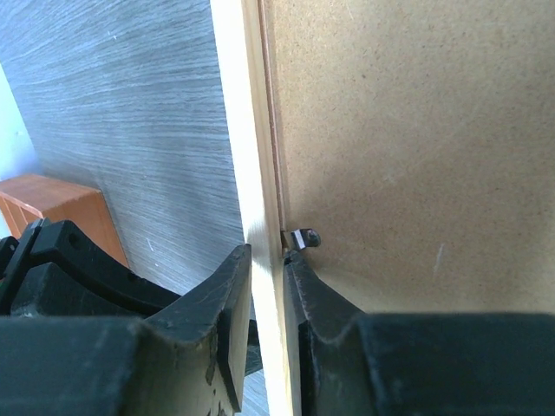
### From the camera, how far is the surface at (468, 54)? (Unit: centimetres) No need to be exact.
8 cm.

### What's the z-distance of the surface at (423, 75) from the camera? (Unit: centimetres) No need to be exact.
9 cm.

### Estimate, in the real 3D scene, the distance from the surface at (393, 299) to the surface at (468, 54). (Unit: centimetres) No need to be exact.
8 cm.

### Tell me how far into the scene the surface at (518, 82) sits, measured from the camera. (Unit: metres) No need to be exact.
0.08 m.

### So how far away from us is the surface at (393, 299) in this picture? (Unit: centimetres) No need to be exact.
12 cm.

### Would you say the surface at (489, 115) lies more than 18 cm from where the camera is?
No.

